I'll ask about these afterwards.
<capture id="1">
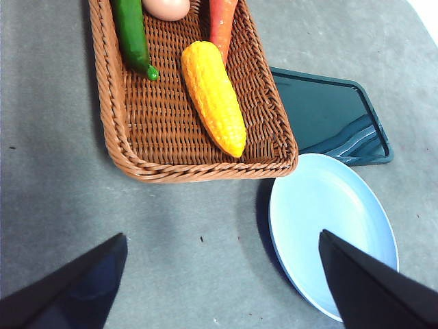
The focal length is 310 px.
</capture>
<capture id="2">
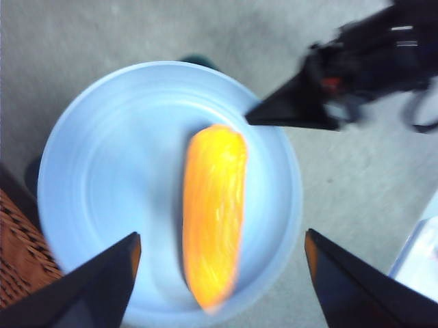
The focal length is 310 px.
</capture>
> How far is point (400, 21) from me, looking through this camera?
About 21.7 cm from the camera.
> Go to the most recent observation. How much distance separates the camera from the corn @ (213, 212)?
It's about 22.3 cm away.
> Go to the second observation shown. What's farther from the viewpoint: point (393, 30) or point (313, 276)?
Point (393, 30) is more distant.
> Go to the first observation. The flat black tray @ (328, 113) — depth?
About 50.7 cm from the camera.
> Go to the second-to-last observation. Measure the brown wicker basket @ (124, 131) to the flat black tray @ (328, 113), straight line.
About 36.6 cm apart.
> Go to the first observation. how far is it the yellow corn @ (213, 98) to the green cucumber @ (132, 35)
Roughly 10.8 cm in a straight line.
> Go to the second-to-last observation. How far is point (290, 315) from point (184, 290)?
11.9 cm or so.
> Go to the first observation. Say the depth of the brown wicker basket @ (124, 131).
Somewhere near 24.6 cm.
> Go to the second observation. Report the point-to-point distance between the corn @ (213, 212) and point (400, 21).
18.8 cm
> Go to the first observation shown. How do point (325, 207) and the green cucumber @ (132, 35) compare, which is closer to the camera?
The green cucumber @ (132, 35), it seems.
